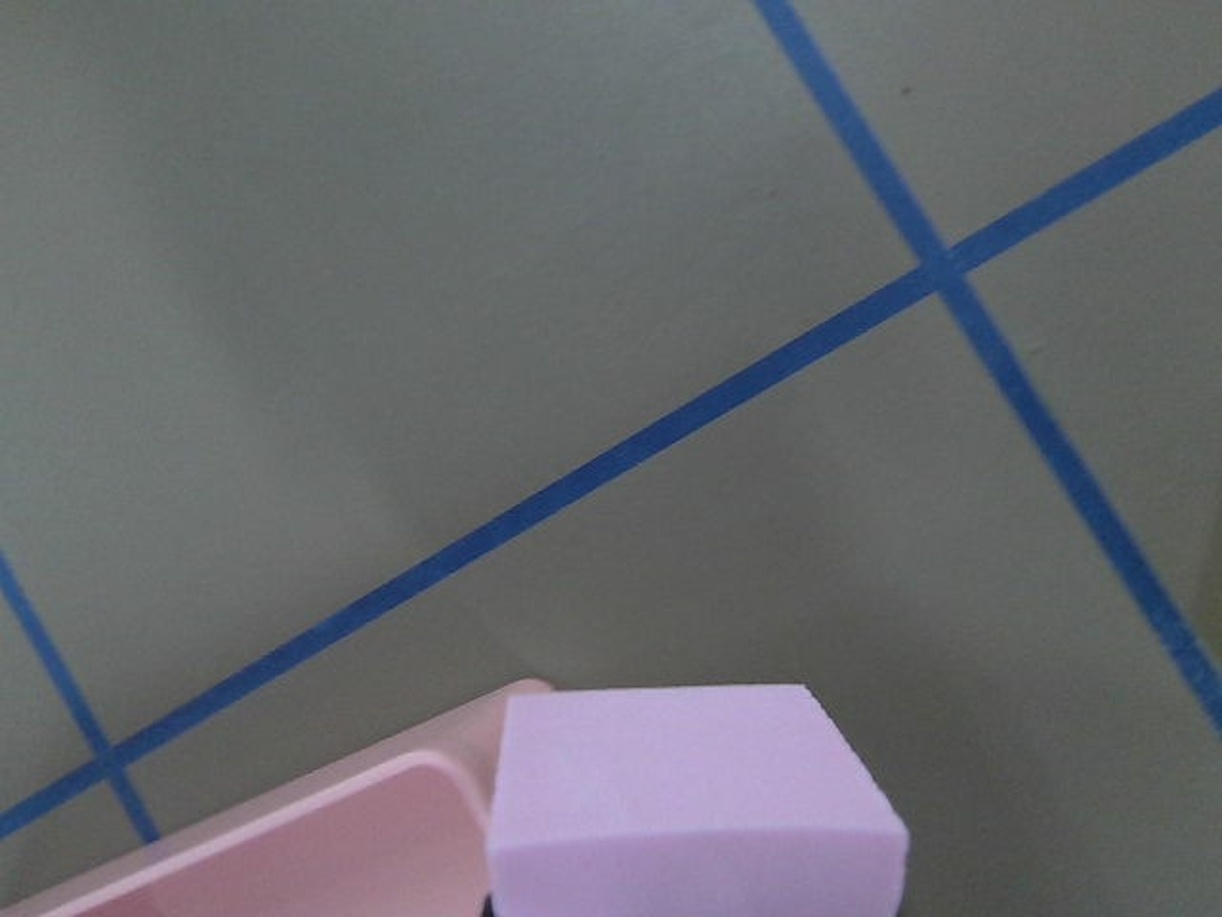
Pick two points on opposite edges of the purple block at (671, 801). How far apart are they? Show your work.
Actual span ≈ 7.1 cm
Edge pixels: (493, 801), (886, 801)
Apparent span = 886 - 493 = 393 px
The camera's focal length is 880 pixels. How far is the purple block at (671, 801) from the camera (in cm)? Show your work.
Depth = focal length · actual span / apparent span = 880 · 7.1 / 393 = 15.9 cm
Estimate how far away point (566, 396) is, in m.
0.324
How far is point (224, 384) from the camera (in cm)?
35.7
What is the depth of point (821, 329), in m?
0.303
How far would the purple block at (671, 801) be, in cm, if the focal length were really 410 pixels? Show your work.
Depth = focal length · actual span / apparent span = 410 · 7.1 / 393 = 7.4 cm
